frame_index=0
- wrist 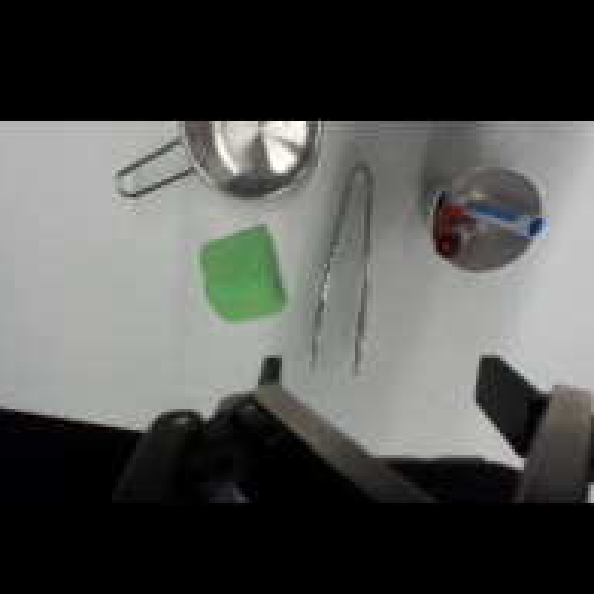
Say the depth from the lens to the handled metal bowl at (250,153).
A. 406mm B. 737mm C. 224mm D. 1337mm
A. 406mm
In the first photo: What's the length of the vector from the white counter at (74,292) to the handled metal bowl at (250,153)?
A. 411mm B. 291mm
B. 291mm
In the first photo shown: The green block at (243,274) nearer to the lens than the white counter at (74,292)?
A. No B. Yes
B. Yes
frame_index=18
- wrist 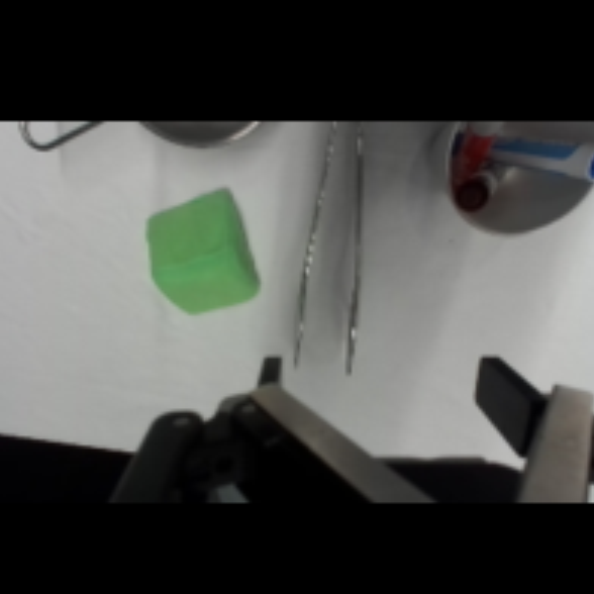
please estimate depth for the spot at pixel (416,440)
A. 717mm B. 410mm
B. 410mm
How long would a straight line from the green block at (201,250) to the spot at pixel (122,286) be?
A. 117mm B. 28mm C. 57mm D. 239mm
A. 117mm
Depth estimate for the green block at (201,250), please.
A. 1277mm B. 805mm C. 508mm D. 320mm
D. 320mm
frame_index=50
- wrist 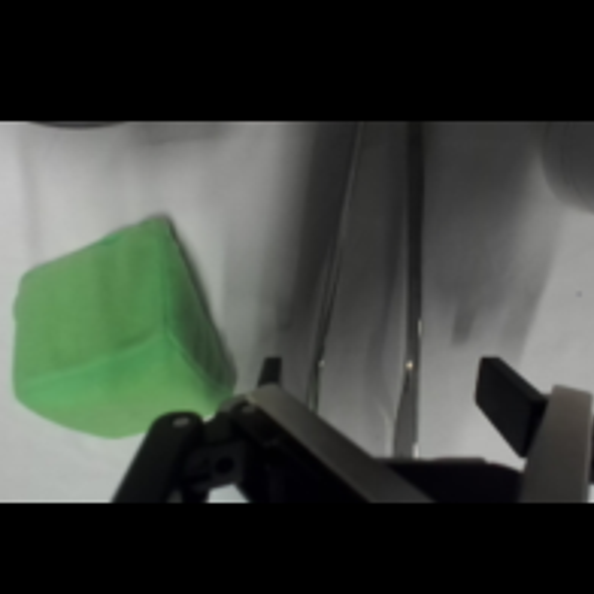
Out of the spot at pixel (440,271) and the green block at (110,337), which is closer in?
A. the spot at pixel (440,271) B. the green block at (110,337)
B. the green block at (110,337)
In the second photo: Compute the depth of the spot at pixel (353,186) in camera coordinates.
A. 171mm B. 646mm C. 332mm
C. 332mm
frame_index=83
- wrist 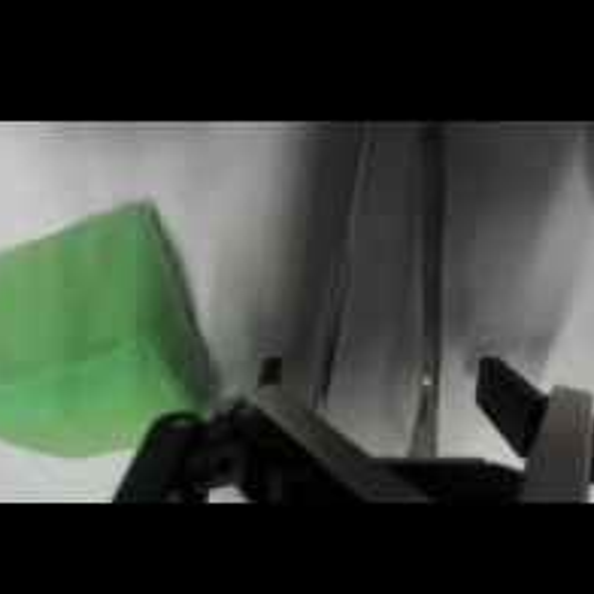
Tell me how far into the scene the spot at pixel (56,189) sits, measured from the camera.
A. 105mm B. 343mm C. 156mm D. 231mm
C. 156mm
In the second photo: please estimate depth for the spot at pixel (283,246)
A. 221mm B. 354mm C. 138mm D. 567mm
B. 354mm
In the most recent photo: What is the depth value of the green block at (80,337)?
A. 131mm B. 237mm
A. 131mm
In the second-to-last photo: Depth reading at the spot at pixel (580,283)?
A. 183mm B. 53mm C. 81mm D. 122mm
A. 183mm
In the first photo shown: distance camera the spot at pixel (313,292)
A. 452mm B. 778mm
A. 452mm
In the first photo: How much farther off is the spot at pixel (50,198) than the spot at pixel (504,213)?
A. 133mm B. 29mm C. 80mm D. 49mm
A. 133mm
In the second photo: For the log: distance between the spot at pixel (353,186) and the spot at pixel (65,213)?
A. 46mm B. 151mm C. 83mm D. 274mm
D. 274mm
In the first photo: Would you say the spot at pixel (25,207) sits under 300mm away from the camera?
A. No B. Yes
A. No
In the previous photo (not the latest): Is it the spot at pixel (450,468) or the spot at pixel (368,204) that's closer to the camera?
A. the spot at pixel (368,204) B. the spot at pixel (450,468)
B. the spot at pixel (450,468)
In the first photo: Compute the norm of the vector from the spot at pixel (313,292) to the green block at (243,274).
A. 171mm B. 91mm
B. 91mm
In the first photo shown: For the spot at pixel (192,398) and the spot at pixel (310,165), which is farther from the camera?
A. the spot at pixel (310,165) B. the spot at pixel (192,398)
B. the spot at pixel (192,398)
